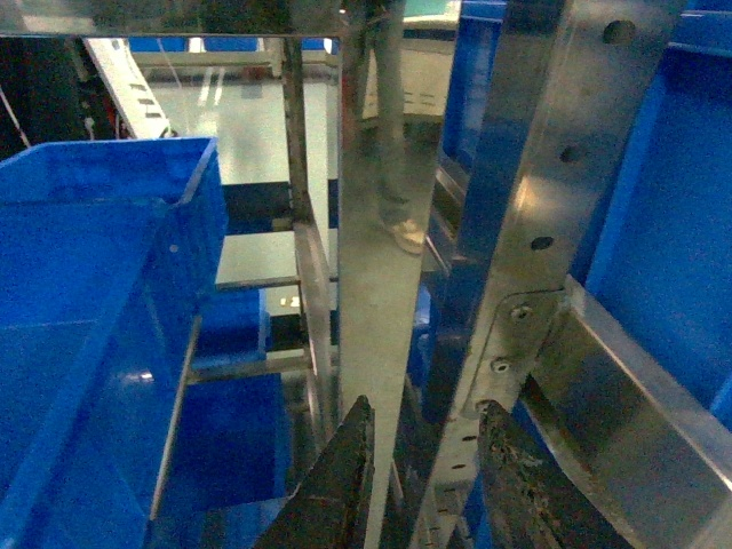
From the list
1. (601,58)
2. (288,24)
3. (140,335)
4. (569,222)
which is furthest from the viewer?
(140,335)

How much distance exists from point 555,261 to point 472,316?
0.058 metres

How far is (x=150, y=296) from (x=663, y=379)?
16.14 inches

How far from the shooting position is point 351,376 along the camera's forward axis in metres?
0.233

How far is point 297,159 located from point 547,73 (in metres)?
0.809

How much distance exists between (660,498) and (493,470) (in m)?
0.178

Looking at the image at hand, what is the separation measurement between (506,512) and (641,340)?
8.50 inches

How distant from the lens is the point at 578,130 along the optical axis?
202mm

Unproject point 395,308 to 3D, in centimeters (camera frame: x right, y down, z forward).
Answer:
(0.9, 1.1, 20.7)

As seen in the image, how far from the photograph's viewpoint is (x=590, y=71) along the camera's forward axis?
0.604 feet

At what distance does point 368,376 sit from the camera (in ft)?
0.775

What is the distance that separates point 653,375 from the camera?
0.231 m

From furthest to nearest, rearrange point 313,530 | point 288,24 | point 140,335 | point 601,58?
1. point 140,335
2. point 601,58
3. point 288,24
4. point 313,530

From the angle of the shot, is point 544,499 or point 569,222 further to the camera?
point 569,222

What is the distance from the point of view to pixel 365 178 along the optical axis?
0.541 ft

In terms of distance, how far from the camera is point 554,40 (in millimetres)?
175

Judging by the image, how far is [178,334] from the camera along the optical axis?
1.708ft

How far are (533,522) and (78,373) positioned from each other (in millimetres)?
307

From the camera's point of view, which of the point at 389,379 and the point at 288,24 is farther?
the point at 389,379

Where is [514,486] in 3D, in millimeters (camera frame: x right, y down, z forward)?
(23, 34, 77)

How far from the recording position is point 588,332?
260 mm

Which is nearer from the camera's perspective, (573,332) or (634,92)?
(634,92)

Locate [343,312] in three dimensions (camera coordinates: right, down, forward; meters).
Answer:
(-0.014, 0.013, 0.203)
